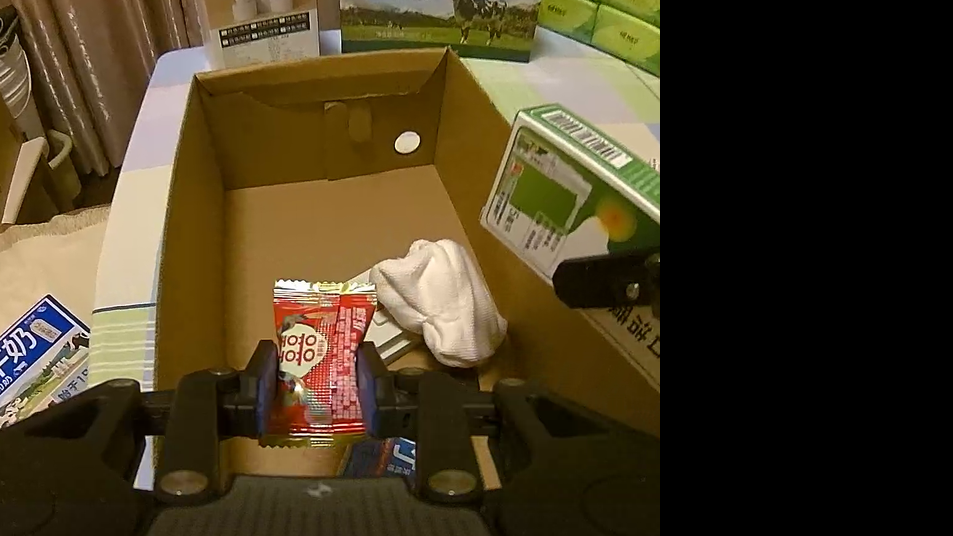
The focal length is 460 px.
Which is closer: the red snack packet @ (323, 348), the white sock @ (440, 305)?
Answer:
the red snack packet
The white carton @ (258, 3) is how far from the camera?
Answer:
451mm
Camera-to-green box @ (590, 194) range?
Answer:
139mm
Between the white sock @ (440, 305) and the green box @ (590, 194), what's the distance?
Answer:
147mm
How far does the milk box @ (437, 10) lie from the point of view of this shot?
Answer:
521mm
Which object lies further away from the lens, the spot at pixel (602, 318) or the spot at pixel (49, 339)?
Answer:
the spot at pixel (49, 339)
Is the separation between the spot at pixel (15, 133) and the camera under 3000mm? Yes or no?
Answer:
yes
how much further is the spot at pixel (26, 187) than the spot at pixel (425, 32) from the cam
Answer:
429mm
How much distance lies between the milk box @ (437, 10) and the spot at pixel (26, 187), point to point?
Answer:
1039mm
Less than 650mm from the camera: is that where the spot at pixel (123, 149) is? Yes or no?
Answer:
no
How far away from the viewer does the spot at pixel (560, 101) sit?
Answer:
510mm
